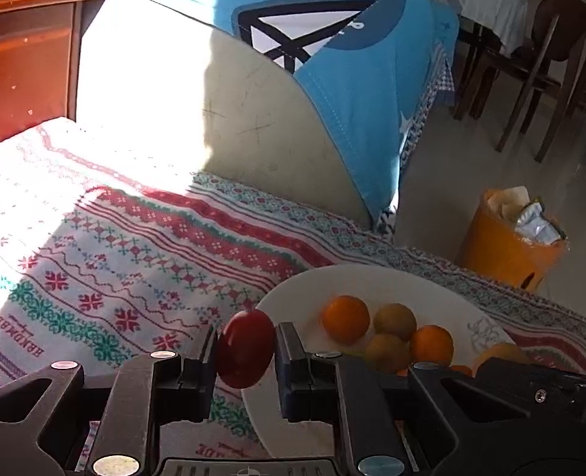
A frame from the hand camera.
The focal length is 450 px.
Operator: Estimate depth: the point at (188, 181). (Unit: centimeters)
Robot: Approx. 37.7 cm
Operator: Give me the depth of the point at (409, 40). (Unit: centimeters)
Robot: Approx. 31.9 cm
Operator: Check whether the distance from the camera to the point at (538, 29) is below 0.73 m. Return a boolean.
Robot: False
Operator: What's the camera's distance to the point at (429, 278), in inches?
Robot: Approx. 14.4 in
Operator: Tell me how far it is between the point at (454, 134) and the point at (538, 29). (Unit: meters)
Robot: Approx. 0.661 m
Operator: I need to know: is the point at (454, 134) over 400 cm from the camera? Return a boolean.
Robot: False
